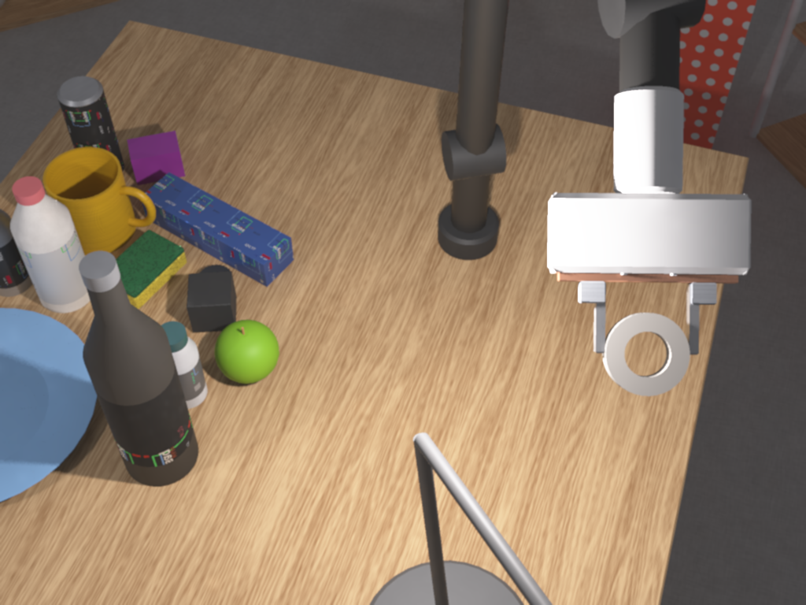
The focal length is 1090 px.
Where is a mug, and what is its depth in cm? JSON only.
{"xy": [100, 212], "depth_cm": 123.9}
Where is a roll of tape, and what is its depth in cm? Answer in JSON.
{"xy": [672, 362], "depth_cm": 75.5}
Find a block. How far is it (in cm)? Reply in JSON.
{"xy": [155, 157], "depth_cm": 133.3}
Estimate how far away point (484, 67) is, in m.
1.065
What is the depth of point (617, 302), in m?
1.245
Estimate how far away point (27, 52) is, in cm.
251.8
